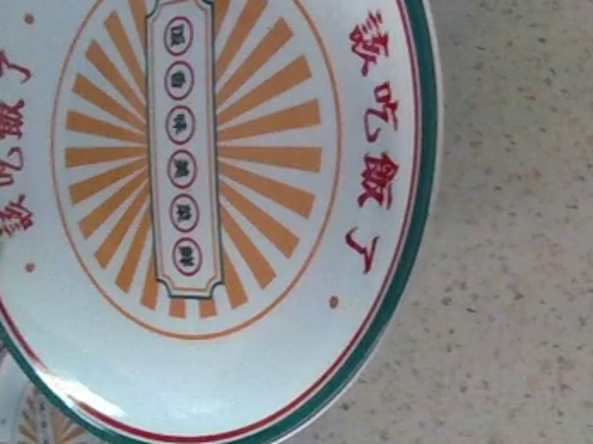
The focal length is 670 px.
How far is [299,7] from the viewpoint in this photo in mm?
169

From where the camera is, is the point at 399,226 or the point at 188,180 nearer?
the point at 399,226

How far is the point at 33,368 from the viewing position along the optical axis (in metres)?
0.223

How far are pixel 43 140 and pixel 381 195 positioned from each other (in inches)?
5.08

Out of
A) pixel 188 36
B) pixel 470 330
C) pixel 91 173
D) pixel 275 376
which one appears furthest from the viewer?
pixel 470 330

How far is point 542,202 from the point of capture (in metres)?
0.235

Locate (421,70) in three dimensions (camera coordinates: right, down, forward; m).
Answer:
(0.027, -0.033, 0.143)

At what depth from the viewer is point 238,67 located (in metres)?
0.185

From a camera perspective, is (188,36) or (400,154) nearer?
(400,154)

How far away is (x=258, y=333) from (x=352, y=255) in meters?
0.038

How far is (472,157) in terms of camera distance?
258mm

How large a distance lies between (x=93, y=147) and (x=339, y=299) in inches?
4.06

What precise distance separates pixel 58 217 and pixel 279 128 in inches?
3.62

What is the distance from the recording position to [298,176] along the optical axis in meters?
0.174

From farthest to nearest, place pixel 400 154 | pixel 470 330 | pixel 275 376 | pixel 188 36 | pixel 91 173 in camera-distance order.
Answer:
1. pixel 470 330
2. pixel 91 173
3. pixel 188 36
4. pixel 275 376
5. pixel 400 154

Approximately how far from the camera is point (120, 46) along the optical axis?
0.211m

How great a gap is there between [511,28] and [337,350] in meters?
0.157

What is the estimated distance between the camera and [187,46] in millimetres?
195

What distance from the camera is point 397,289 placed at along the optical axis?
15.1cm

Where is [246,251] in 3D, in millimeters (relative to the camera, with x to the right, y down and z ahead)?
(-13, 8, 186)

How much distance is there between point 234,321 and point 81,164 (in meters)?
0.078

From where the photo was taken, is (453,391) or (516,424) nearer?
(516,424)

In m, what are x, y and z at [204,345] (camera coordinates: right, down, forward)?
(-0.026, 0.035, 0.194)
